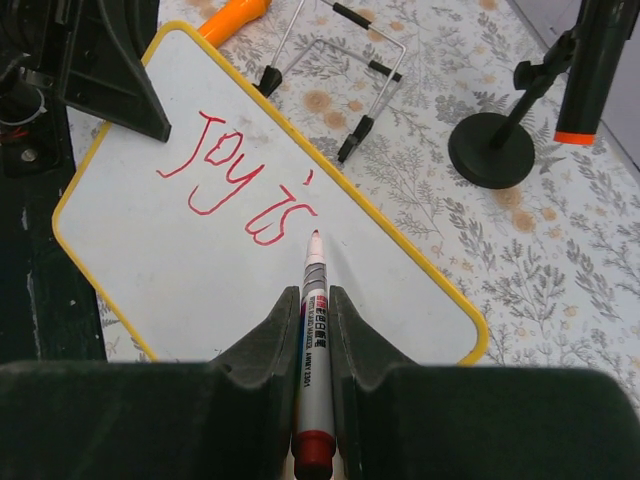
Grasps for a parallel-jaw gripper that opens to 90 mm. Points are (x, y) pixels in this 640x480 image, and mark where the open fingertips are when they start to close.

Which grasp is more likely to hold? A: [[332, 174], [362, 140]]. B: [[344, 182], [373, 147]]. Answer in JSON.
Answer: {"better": "A", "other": "slips"}

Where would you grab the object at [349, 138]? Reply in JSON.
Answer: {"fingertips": [[335, 148], [356, 163]]}

